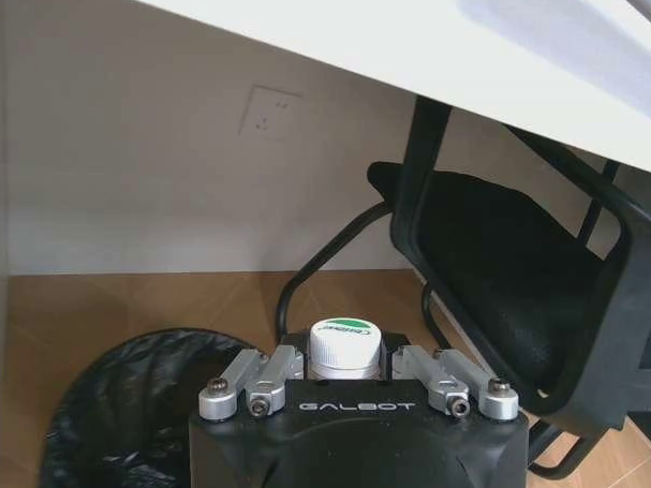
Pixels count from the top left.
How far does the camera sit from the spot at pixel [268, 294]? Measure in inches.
32.7 inches
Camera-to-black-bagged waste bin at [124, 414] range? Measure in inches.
14.6 inches
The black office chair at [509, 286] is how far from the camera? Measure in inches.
17.9 inches
